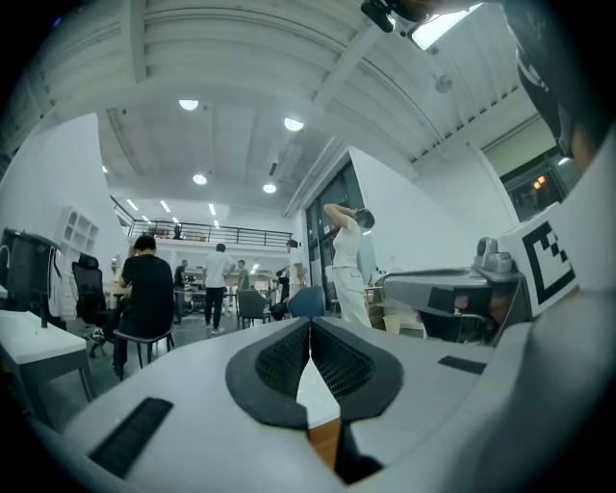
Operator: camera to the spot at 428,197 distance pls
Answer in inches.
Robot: 73.4 in
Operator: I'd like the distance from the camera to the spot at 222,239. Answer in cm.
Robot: 568.3 cm
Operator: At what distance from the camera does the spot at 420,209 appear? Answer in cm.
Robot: 201.0 cm
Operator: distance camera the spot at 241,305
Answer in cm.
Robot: 190.0 cm
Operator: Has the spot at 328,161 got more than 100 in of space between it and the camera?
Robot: Yes
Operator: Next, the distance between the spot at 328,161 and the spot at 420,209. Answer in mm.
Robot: 3449 mm
